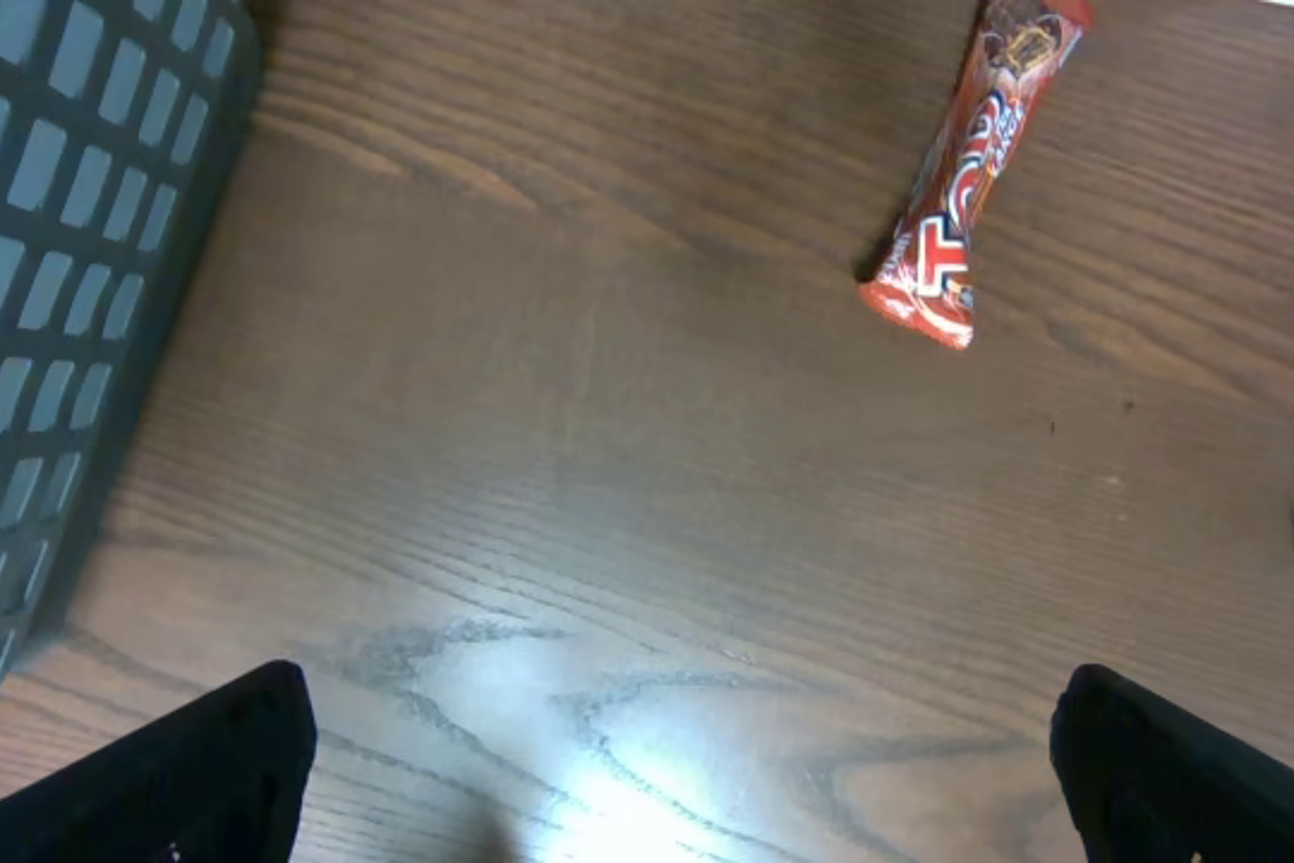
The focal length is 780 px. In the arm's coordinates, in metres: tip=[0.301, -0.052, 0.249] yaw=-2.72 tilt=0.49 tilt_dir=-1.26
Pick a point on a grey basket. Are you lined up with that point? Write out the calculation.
Grey basket: at (82, 97)
Where the gripper would land: (645, 521)
Error right in the picture ≈ -0.178 m
Error up in the picture ≈ 0.139 m
Picture right, in the arm's axes = (cos(yaw), sin(yaw)) = (cos(-2.72), sin(-2.72)) = (-0.912, -0.409)
Picture up, in the arm's axes = (-sin(yaw), cos(yaw)) = (0.409, -0.912)
Move = error right × picture right + error up × picture up = -0.178 × (-0.912, -0.409) + 0.139 × (0.409, -0.912) = (0.219, -0.054) m
Goal = tip + move = (0.301, -0.052) + (0.219, -0.054) = (0.520, -0.106) m
Distance to move = √(0.219² + (-0.054)²) = 0.226 m
Lined up (within 0.02 m)? 0.226 ≥ 0.02, so no
